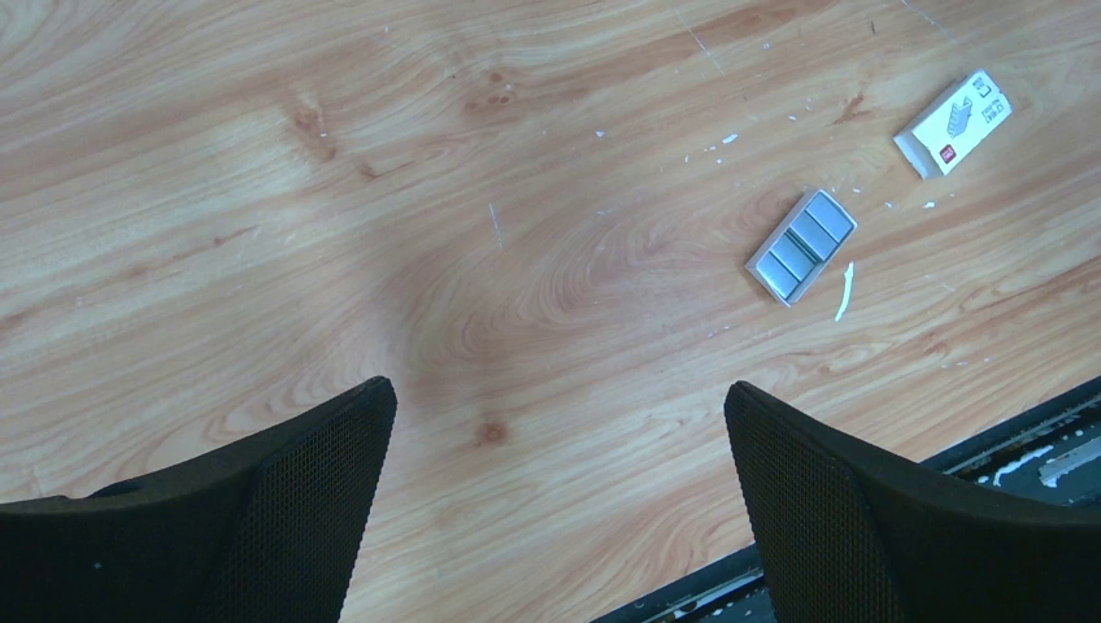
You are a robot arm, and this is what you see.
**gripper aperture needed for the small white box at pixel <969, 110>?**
0.033 m.

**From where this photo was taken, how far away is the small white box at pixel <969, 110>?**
0.299 m.

